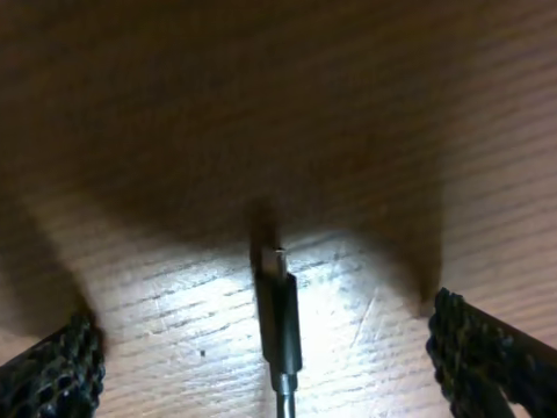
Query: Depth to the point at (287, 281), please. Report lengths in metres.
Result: 0.089 m
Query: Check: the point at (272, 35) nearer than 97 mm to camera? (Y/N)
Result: Y
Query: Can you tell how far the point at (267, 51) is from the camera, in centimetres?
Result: 7.3 cm
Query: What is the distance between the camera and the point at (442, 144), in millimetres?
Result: 85 mm
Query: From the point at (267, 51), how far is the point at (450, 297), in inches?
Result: 2.9 in
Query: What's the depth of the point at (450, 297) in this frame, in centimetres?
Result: 9.8 cm
